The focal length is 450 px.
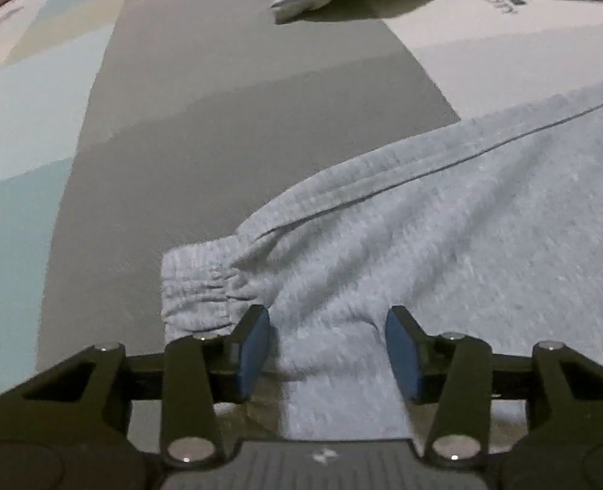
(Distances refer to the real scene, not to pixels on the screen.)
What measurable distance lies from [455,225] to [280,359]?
8.7cm

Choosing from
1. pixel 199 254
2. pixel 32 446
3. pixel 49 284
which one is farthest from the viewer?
pixel 49 284

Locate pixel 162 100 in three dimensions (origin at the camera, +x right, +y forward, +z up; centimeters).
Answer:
(-9.6, 28.9, 9.8)

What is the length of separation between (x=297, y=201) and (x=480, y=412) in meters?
0.132

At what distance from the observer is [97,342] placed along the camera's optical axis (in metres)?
0.186

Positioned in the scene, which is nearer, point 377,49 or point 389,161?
point 389,161

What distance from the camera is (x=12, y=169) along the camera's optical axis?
0.286 metres

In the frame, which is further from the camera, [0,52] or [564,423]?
[0,52]

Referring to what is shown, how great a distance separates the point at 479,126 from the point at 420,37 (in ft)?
0.350

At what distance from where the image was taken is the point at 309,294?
0.167 meters

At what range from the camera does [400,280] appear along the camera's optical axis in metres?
0.166

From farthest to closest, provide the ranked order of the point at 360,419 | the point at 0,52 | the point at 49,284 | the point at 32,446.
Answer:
the point at 0,52
the point at 49,284
the point at 360,419
the point at 32,446

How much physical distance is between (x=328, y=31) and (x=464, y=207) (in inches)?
7.40

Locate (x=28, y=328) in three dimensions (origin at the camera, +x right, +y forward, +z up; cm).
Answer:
(-13.9, 19.7, -4.5)

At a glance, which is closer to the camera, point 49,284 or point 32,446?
point 32,446

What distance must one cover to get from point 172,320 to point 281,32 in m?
0.242

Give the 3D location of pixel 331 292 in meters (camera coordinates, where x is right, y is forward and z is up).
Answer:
(0.011, 0.168, -0.018)

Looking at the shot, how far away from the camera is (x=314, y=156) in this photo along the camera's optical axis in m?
0.223

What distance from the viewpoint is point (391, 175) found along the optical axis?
19.3 cm

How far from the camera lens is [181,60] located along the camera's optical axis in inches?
12.52

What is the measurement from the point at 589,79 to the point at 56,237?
331 millimetres

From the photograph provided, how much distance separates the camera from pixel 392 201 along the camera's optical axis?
187 millimetres

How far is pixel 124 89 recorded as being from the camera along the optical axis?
0.313 meters
